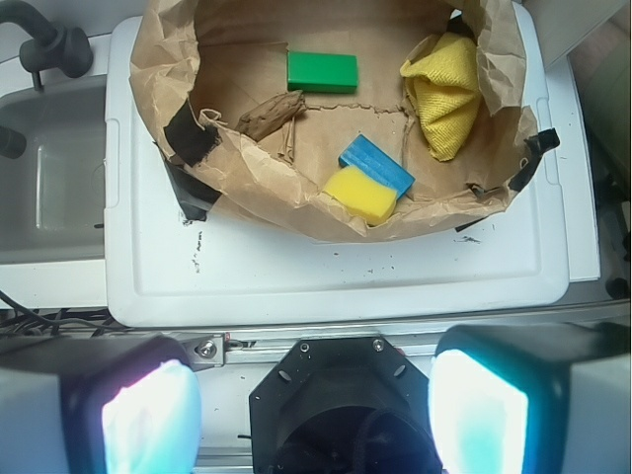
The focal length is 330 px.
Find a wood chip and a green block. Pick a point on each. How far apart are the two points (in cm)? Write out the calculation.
Wood chip: at (270, 114), depth ≈ 27.4 cm
Green block: at (322, 72), depth ≈ 27.7 cm
Offset across the image ≈ 5.9 cm
Depth offset = 27.7 - 27.4 = 0.3 cm
Total distance = √(offset across the image² + depth offset²) = √(5.9² + 0.3²) = 5.9 cm
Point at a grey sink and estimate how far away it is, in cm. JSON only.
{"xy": [48, 188], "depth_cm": 30.3}
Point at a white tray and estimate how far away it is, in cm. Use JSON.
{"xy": [326, 281], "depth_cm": 28.2}
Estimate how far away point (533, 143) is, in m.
0.165
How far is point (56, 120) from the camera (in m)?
0.306
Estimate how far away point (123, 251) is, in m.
0.285
